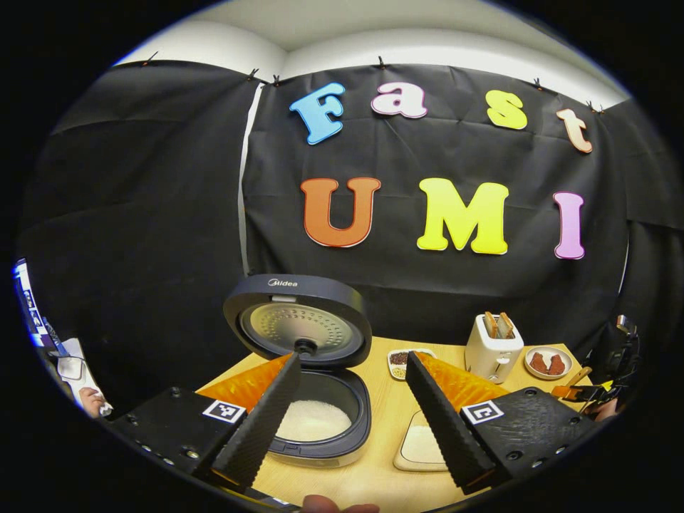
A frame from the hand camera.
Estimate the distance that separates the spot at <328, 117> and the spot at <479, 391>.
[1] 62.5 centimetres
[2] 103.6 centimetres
2
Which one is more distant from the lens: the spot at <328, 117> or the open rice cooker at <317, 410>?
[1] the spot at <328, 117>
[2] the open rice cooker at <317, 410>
1
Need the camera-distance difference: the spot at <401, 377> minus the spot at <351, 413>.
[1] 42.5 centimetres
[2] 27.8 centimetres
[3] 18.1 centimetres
3
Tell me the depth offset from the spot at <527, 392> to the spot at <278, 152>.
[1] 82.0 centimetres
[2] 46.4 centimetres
1
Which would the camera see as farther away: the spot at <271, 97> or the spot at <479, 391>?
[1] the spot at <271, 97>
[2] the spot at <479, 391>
1
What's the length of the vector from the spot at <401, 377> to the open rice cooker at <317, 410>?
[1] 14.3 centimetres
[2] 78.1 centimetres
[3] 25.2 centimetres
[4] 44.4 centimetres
3
